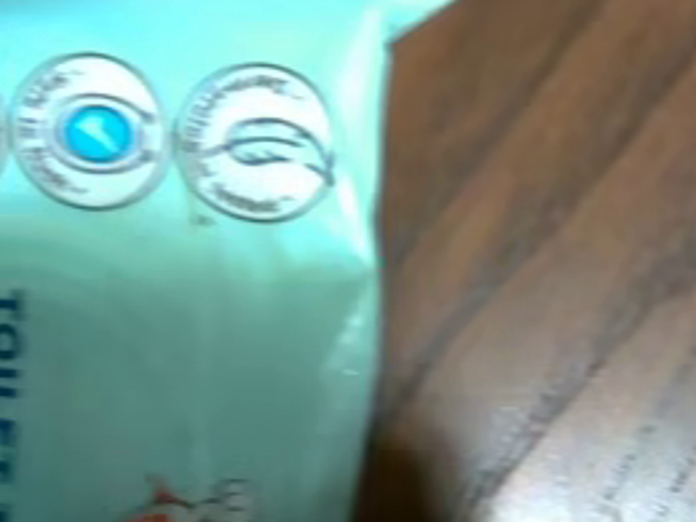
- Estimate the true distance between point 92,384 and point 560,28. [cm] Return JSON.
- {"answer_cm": 7.4}
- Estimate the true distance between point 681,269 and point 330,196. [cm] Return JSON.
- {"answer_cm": 5.6}
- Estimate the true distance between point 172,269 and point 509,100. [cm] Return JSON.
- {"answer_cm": 5.2}
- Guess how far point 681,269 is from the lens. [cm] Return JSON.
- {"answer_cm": 12.2}
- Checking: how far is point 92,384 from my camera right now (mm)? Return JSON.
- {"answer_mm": 83}
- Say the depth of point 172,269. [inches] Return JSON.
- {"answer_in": 3.4}
